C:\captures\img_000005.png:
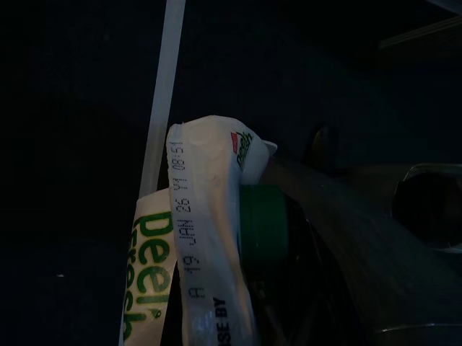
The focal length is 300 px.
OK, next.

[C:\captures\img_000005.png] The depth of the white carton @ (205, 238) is 0.070 metres.
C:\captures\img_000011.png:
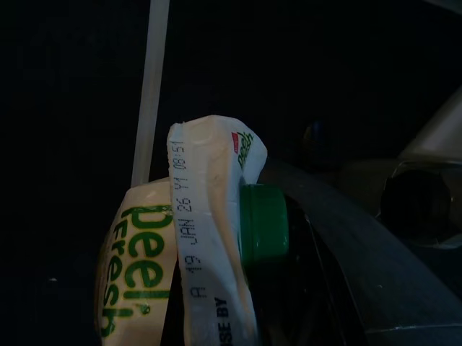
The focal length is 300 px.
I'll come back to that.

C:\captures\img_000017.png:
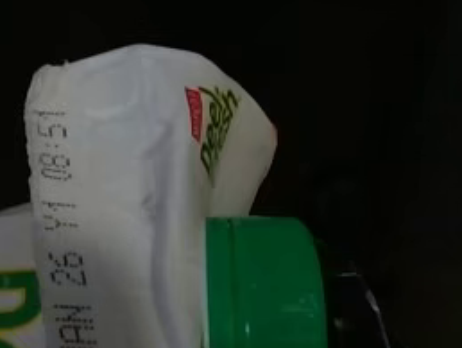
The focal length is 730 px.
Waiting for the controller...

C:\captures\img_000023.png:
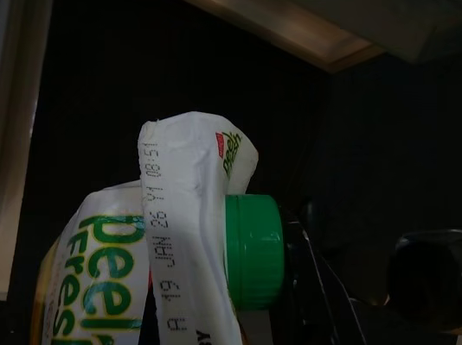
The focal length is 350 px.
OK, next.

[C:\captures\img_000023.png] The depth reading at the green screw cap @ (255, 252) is 0.072 metres.
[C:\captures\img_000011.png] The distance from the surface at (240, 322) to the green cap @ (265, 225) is 0.024 metres.
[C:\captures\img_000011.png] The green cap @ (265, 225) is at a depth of 0.075 metres.
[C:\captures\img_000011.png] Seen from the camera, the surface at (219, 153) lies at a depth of 0.082 metres.
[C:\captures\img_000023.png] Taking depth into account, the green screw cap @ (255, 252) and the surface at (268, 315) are 0.019 metres apart.
